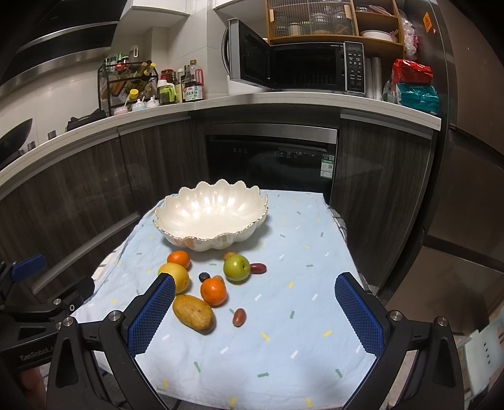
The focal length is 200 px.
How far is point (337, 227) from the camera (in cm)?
44.5
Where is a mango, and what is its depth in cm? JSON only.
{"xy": [194, 314], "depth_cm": 24.7}
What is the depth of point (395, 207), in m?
0.532
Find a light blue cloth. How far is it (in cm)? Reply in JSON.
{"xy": [299, 315], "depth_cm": 26.8}
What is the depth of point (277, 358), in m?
0.209
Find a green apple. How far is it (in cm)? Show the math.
Position in the image: (237, 268)
Edges: (236, 254), (236, 281)
Span in the image = 281 - 254 = 27 px
True span ≈ 4.7 cm
Depth = focal length × true span / span in the image = 200 × 4.7 / 27 = 34.8 cm
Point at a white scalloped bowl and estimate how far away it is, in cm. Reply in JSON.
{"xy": [211, 218], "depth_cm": 52.1}
